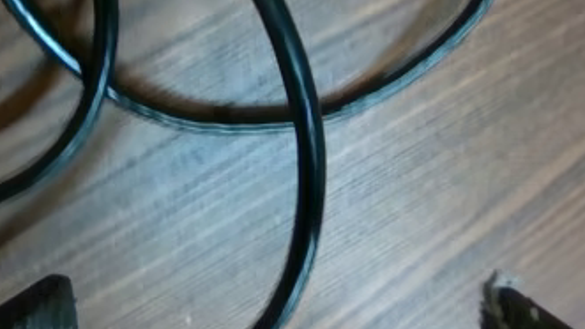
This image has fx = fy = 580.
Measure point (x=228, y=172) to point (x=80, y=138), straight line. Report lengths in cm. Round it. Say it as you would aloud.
four centimetres
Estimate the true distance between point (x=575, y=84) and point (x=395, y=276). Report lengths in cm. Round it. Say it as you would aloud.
nine centimetres
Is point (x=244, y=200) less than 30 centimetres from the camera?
yep
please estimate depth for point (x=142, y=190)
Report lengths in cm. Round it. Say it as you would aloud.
fifteen centimetres
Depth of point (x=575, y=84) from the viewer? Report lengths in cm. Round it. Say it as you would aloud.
eighteen centimetres
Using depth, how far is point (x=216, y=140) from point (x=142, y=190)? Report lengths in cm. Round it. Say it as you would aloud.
two centimetres
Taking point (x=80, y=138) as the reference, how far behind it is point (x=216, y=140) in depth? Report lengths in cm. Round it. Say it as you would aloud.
two centimetres
